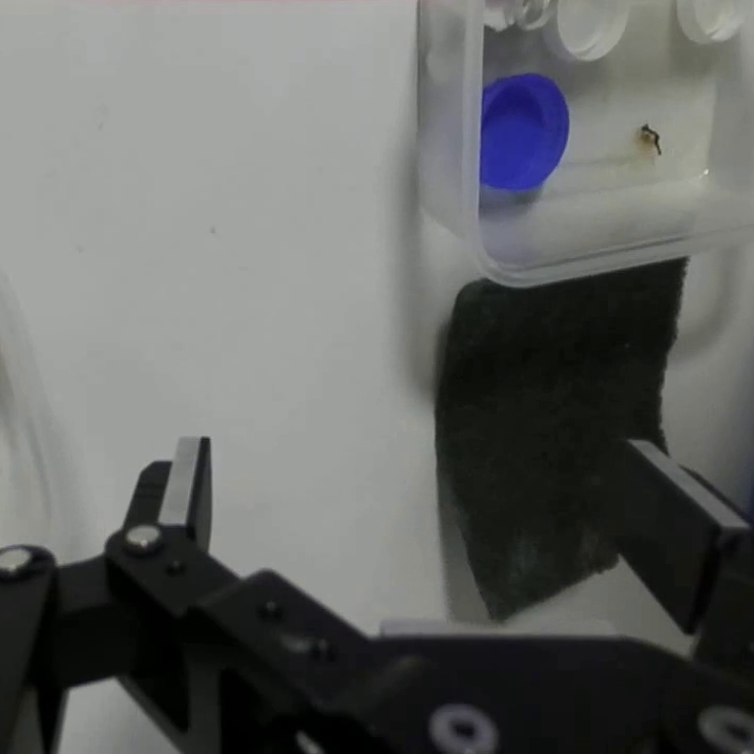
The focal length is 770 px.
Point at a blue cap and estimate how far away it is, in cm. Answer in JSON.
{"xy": [526, 114], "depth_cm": 26.8}
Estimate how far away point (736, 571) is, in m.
0.111
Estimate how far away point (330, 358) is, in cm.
28.1
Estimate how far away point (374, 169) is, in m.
0.263
